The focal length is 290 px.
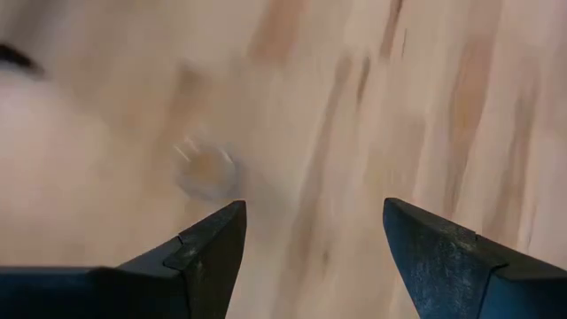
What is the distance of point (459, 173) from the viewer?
0.799 feet

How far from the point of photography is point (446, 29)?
267 mm

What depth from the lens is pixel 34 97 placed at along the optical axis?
0.243 m

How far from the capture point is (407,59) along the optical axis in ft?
0.855

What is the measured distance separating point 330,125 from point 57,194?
0.761 ft

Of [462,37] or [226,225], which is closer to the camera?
[226,225]

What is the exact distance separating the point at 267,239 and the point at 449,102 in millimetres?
200

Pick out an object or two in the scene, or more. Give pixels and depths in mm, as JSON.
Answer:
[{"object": "lone jar", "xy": [205, 168], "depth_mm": 238}]

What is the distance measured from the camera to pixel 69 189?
231 mm

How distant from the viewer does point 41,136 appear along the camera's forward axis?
23.8 cm

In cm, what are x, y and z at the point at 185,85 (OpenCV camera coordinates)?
(-8.7, -6.7, 25.0)

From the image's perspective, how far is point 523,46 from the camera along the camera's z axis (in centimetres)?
26.6

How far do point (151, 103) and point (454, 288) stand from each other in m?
0.250

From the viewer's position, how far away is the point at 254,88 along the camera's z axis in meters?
0.251

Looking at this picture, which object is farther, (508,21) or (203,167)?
(508,21)

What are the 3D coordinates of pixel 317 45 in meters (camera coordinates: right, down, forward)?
(0.029, -0.106, 0.260)

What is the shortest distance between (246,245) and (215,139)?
0.091 metres

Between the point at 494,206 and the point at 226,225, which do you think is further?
the point at 494,206
